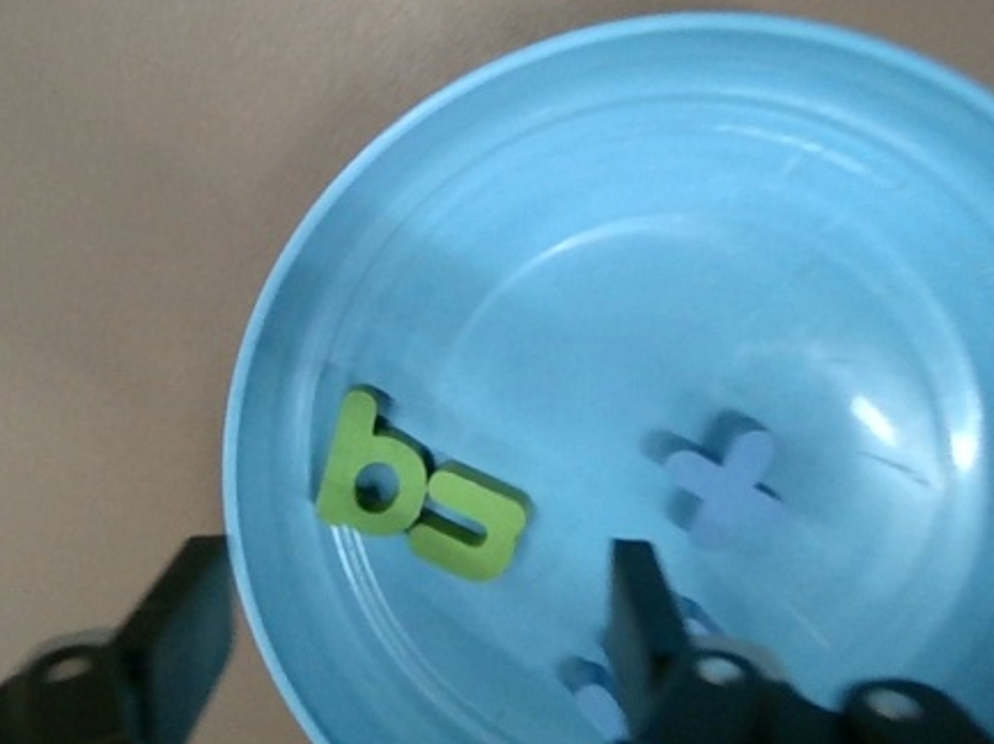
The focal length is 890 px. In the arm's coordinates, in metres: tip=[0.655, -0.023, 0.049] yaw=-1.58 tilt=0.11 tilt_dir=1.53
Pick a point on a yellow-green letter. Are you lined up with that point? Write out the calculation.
Yellow-green letter: at (416, 490)
Spot straight below the gripper: (447, 528)
Error right in the image ≈ -0.007 m
Error up in the image ≈ 0.009 m
Image right, in the arm's axes = (cos(yaw), sin(yaw)) = (cos(-1.58), sin(-1.58)) = (-0.009, -1.000)
Image up, in the arm's axes = (-sin(yaw), cos(yaw)) = (1.000, -0.009)
Move = error right · image right + error up · image up = -0.007 · (-0.009, -1.000) + 0.009 · (1.000, -0.009) = (0.009, 0.007) m
Goal = tip + move = (0.655, -0.023) + (0.009, 0.007) = (0.664, -0.016) m
Distance to move = √(0.009² + 0.007²) = 0.011 m
Lined up (within 0.02 m)? 0.011 < 0.02, so yes
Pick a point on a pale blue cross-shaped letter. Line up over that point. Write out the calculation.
Pale blue cross-shaped letter: at (724, 481)
Spot straight below the gripper: (447, 528)
Error right in the image ≈ 0.062 m
Error up in the image ≈ 0.012 m
Image right, in the arm's axes = (cos(yaw), sin(yaw)) = (cos(-1.58), sin(-1.58)) = (-0.009, -1.000)
Image up, in the arm's axes = (-sin(yaw), cos(yaw)) = (1.000, -0.009)
Move = error right · image right + error up · image up = 0.062 · (-0.009, -1.000) + 0.012 · (1.000, -0.009) = (0.011, -0.062) m
Goal = tip + move = (0.655, -0.023) + (0.011, -0.062) = (0.666, -0.085) m
Distance to move = √(0.011² + (-0.062)²) = 0.063 m
Lined up already (within 0.02 m)? 0.063 ≥ 0.02, so no
